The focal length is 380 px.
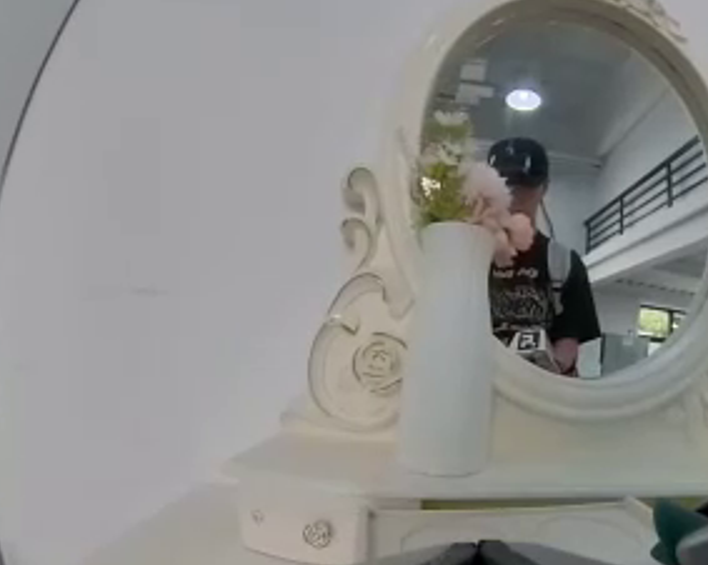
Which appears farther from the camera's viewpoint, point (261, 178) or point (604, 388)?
point (261, 178)

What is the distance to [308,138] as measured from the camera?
500 mm

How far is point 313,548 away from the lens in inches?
11.10

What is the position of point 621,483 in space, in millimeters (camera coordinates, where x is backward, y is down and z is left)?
(-261, 188, -248)

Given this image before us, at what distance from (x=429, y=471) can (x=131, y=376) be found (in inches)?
17.22

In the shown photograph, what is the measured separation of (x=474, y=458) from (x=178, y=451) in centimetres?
39.0

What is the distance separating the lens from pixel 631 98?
473 millimetres

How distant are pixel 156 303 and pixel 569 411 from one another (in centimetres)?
55.1

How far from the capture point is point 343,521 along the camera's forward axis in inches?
11.03

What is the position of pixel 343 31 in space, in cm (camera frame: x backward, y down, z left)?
(-52.9, -35.9, 3.2)

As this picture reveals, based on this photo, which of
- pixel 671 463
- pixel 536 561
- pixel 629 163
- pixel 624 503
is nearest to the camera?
pixel 536 561

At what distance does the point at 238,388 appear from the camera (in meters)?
0.47

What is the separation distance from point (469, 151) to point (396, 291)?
0.563 ft

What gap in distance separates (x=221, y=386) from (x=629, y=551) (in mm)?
468

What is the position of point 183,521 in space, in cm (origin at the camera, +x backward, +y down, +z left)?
(-37.2, 24.8, 20.5)

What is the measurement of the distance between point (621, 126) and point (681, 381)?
1.291ft

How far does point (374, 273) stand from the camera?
44.3 cm

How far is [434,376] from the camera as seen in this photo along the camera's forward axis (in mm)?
325

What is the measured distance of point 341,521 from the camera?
0.921 feet

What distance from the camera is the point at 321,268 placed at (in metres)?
0.46

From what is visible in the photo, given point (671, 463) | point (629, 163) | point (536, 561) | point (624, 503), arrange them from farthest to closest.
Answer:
point (629, 163), point (671, 463), point (624, 503), point (536, 561)

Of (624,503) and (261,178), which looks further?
(261,178)

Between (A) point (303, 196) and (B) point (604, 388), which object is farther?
(A) point (303, 196)
